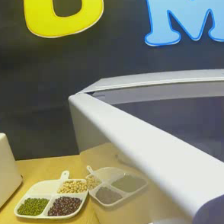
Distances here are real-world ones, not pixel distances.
Operator: Based on this photo, what's the distance between the spot at column 54, row 54 and the spot at column 4, row 169?
Robot: approx. 45.3cm
Operator: How far does the spot at column 4, row 169 lie from the point of view of this shot?
Robot: approx. 55.2cm
Operator: Estimate the distance that separates the spot at column 50, row 161 and the spot at column 67, row 12.
Robot: approx. 57.5cm
